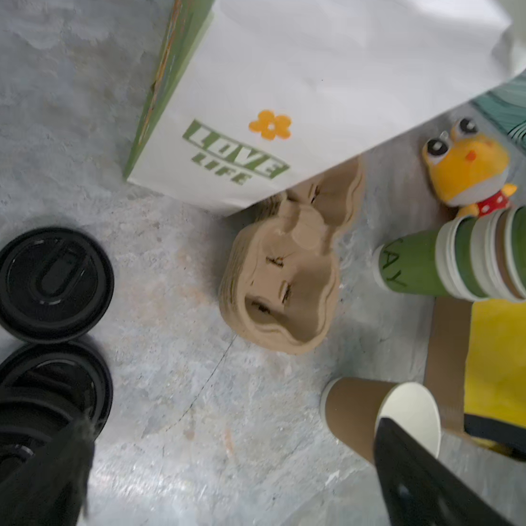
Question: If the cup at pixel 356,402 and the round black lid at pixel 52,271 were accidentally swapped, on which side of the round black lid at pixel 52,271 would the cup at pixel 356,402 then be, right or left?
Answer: Left

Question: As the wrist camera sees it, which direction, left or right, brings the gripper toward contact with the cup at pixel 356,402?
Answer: Right

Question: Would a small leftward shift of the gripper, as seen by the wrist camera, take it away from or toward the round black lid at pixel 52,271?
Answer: Toward

